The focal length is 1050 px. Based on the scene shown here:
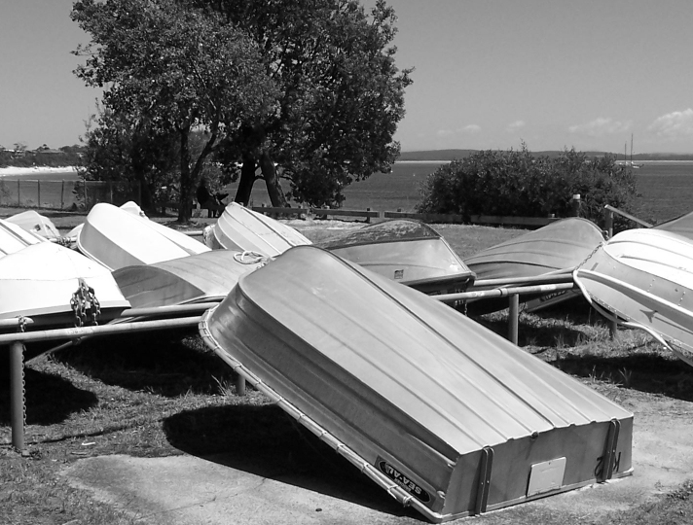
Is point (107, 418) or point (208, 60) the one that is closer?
point (107, 418)

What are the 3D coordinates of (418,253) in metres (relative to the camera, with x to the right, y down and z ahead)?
(0.84, -0.11, 12.24)

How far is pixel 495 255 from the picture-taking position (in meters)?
13.9

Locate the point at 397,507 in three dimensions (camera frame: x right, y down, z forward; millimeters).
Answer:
(321, 1543, 6525)

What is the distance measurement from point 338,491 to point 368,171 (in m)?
31.6

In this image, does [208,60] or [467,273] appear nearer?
[467,273]

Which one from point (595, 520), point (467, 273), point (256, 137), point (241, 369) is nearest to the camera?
point (595, 520)

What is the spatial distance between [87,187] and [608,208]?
2428cm

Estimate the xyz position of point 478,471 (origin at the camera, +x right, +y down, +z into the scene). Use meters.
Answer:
(0.80, 1.27, 6.33)

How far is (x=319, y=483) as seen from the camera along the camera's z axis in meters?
7.09

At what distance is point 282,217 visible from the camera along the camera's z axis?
3441 cm

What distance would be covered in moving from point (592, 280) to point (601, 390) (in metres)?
1.16

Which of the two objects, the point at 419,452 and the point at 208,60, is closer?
the point at 419,452

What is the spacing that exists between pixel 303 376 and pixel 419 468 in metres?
1.22

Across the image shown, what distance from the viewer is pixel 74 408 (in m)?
9.19

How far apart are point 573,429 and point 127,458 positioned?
326 centimetres

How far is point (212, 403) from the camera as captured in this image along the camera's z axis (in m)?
9.33

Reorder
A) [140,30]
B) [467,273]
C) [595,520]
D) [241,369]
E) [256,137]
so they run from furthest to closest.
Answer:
1. [256,137]
2. [140,30]
3. [467,273]
4. [241,369]
5. [595,520]

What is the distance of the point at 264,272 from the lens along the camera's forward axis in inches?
319

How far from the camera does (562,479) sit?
679 cm

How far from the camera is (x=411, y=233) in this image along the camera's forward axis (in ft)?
41.5

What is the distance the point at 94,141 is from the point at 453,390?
35.7 m

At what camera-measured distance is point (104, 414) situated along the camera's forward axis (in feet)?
29.6
